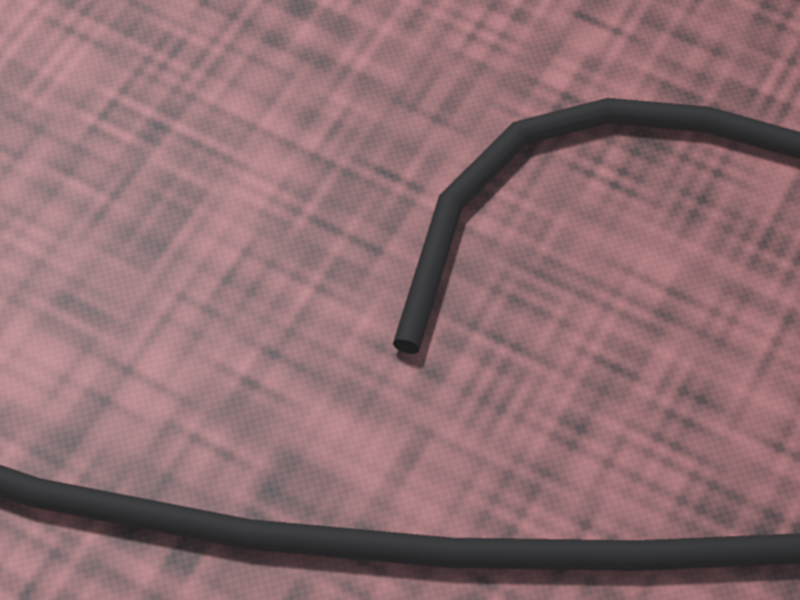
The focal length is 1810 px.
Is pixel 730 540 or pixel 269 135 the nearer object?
pixel 730 540

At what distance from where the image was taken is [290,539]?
1.220ft

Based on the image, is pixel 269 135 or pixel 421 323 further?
pixel 269 135

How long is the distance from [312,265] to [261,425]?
42 mm

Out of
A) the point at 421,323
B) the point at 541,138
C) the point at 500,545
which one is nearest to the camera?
the point at 500,545

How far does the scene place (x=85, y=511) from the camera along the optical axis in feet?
1.232

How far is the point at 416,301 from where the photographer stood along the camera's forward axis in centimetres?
40.0

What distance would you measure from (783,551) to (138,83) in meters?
0.188

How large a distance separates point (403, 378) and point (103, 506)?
7.1cm

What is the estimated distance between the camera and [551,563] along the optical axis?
0.371 m

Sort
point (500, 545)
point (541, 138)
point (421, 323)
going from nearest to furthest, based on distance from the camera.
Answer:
1. point (500, 545)
2. point (421, 323)
3. point (541, 138)

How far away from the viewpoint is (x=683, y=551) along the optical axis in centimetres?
37.1

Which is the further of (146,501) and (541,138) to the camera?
(541,138)

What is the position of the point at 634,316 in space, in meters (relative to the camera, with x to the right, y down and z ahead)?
(0.053, 0.004, 0.406)

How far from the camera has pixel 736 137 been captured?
0.426 metres

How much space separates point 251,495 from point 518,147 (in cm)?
10.5

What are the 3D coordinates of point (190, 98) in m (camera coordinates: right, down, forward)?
(-0.050, -0.049, 0.435)

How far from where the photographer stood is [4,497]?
37.9cm

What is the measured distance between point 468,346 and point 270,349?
0.044 meters

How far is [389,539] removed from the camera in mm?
372

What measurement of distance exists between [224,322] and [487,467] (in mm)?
68

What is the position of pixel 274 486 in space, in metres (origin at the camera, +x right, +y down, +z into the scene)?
(-0.027, 0.040, 0.384)

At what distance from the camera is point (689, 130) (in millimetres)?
429
